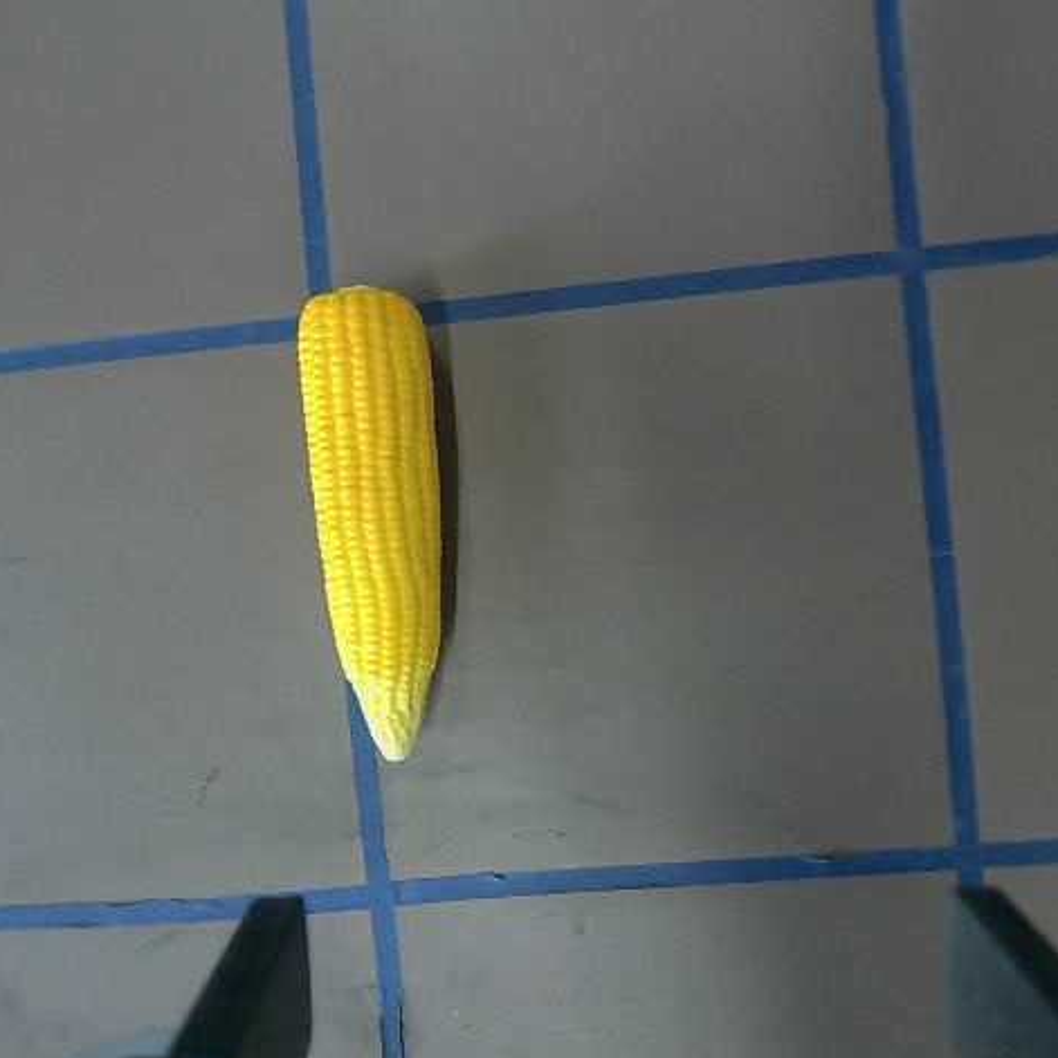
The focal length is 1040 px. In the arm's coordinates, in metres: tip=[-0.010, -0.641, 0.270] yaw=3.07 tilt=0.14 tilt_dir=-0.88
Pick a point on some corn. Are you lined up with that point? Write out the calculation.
Corn: pixel (367, 398)
Going straight down, the gripper lands at: (628, 677)
Offset right in the picture ~ -0.096 m
Offset up in the picture ~ 0.109 m
Picture right, in the arm's axes = (cos(yaw), sin(yaw)) = (cos(3.07), sin(3.07)) = (-0.997, 0.072)
Picture up, in the arm's axes = (-sin(yaw), cos(yaw)) = (-0.072, -0.997)
Move = offset right * picture right + offset up * picture up = -0.096 * (-0.997, 0.072) + 0.109 * (-0.072, -0.997) = (0.088, -0.116) m
Goal = tip + move = (-0.010, -0.641) + (0.088, -0.116) = (0.078, -0.757) m
Length of the move = sqrt(0.088**2 + (-0.116)**2) = 0.146 m
Lined up (within 0.02 m)? 0.146 >= 0.02, so no
